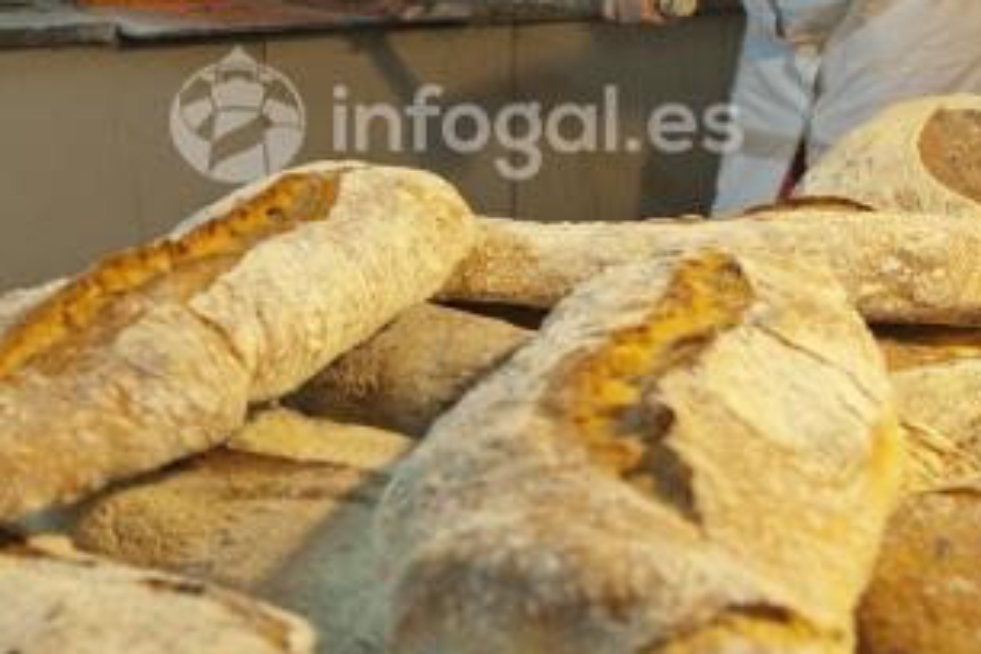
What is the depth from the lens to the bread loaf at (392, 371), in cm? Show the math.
Opposite edges: (282, 400), (532, 332)
True span across the view ≈ 18.9 cm
Span in pixels = √((532 - 282)² + (400 - 332)²) = 259 px
Focal length ≈ 1770 px
Distance = focal length × true span / span in pixels = 1770 × 18.9 / 259 = 129.2 cm
